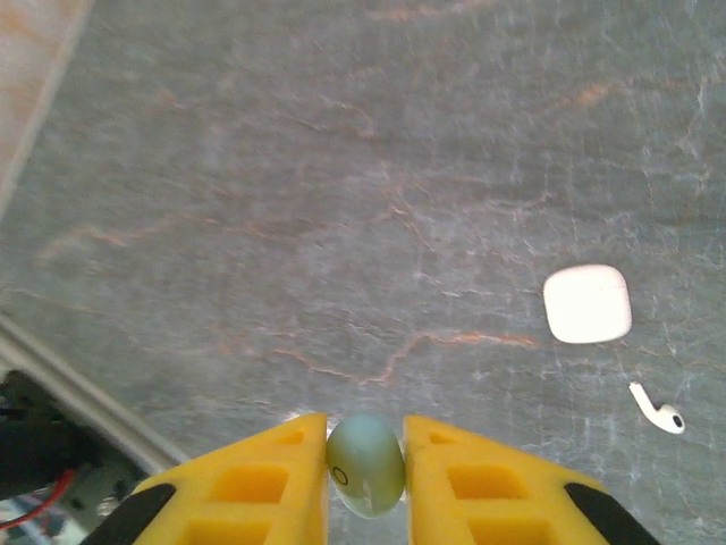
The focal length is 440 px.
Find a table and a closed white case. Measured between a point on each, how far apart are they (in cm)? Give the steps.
Table: pixel (284, 170), depth: about 36.9 cm
Closed white case: pixel (587, 303), depth: about 25.5 cm
Offset in the image plane: about 22.1 cm
Depth offset = 36.9 - 25.5 = 11.4 cm
Distance = sqrt(offset in the image plane^2 + depth offset^2) = sqrt(22.1^2 + 11.4^2) = 24.9 cm
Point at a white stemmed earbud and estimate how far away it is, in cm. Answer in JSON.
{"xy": [658, 411], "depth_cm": 25.0}
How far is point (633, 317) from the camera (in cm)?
26.3
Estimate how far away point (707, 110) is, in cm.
26.6
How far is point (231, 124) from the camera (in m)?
0.40
